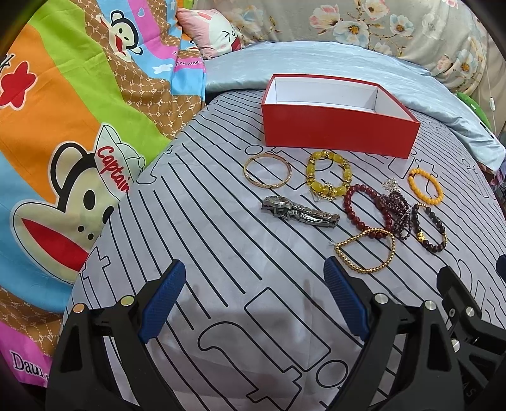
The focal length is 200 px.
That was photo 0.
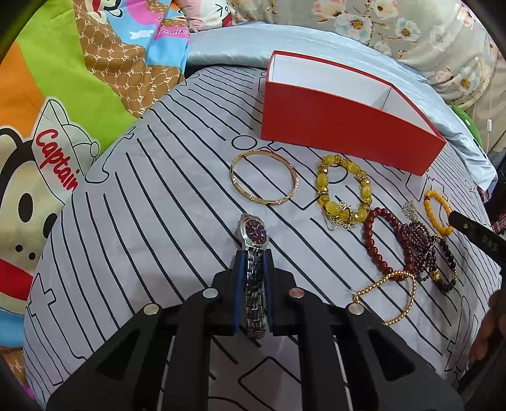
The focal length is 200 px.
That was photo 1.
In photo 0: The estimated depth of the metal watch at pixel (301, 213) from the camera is 189 mm.
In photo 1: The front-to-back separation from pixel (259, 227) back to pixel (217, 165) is 40 mm.
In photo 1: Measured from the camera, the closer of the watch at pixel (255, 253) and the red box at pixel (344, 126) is the watch.
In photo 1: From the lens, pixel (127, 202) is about 141 mm away.
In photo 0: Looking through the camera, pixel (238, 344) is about 124 mm away.
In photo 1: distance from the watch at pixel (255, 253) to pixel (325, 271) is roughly 55 mm
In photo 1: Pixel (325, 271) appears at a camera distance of 127 mm.
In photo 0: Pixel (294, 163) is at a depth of 243 mm.
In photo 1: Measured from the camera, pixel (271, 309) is 68 mm away.
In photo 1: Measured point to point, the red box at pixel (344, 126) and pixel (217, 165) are 129 mm apart.
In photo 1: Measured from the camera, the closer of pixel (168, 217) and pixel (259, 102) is pixel (168, 217).
